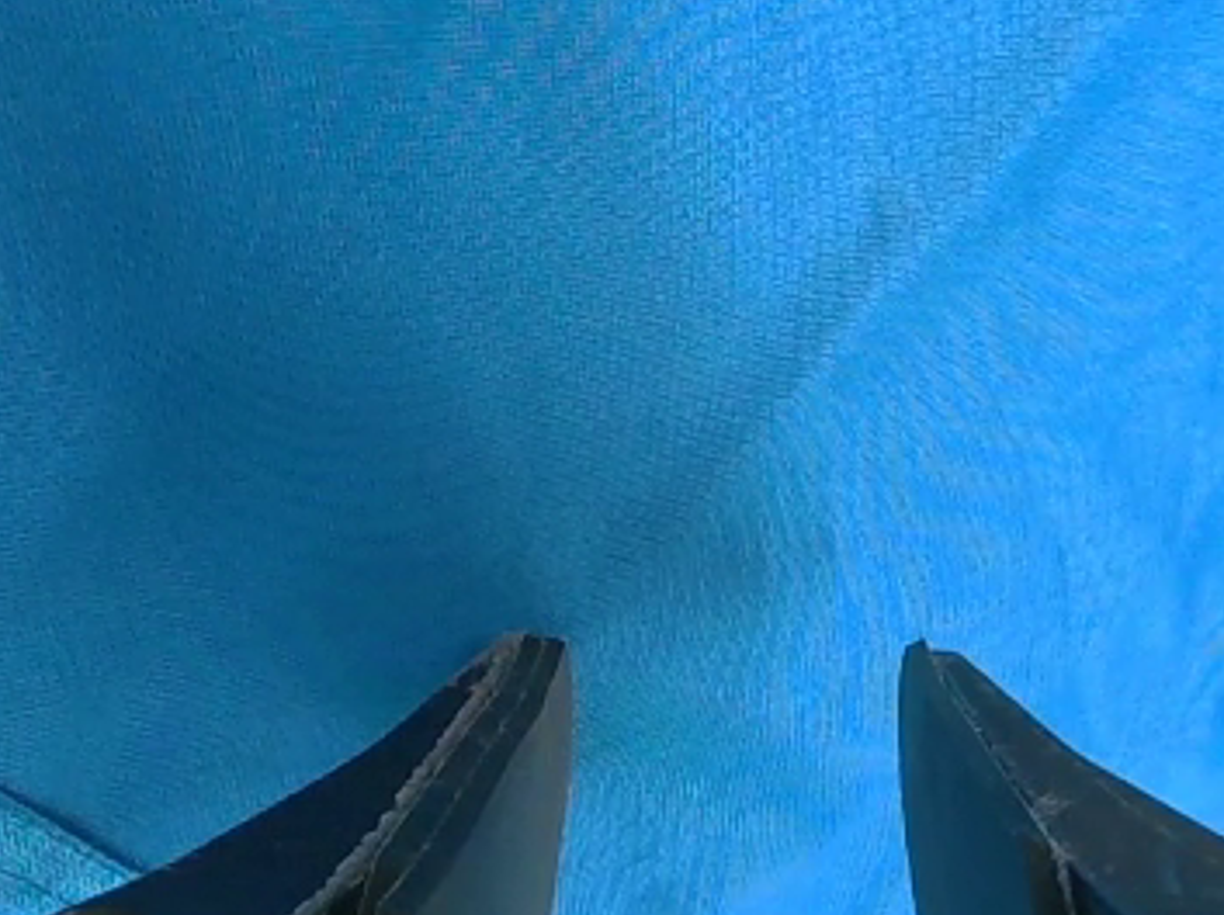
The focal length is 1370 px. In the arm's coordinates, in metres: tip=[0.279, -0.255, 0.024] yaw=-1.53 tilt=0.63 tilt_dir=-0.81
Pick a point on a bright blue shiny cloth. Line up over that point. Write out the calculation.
Bright blue shiny cloth: at (1163, 192)
Going straight down, the gripper lands at: (680, 629)
Gap right in the image: about 0.068 m
Gap up in the image: about 0.043 m
Image right, in the arm's axes = (cos(yaw), sin(yaw)) = (cos(-1.53), sin(-1.53)) = (0.041, -0.999)
Image up, in the arm's axes = (-sin(yaw), cos(yaw)) = (0.999, 0.041)
Move = gap right * image right + gap up * image up = 0.068 * (0.041, -0.999) + 0.043 * (0.999, 0.041) = (0.046, -0.066) m
New position = tip + move = (0.279, -0.255) + (0.046, -0.066) = (0.325, -0.321) m
Length of the move = sqrt(0.046^2 + (-0.066)^2) = 0.080 m
Lined up already (within 0.02 m)? 0.080 >= 0.02, so no
